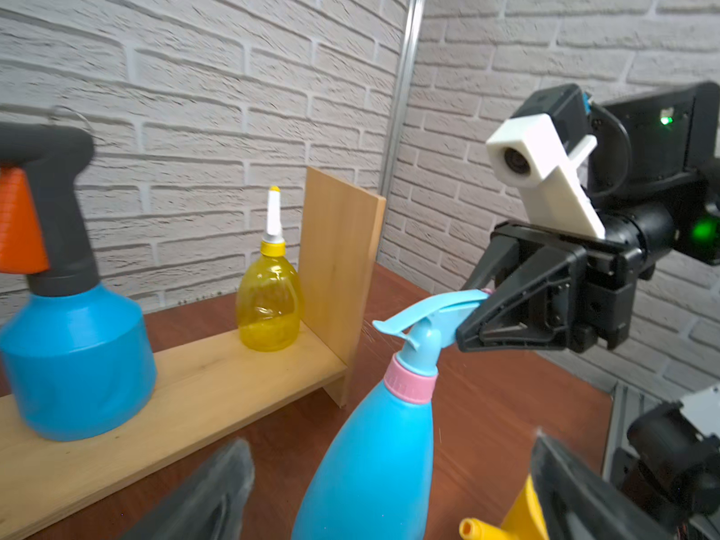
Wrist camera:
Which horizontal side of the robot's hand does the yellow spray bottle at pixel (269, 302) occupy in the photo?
left
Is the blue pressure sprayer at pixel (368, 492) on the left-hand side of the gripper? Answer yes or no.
yes
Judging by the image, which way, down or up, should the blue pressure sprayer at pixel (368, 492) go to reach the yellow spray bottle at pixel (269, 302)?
up
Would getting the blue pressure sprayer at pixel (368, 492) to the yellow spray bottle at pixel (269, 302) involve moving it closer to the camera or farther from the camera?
farther
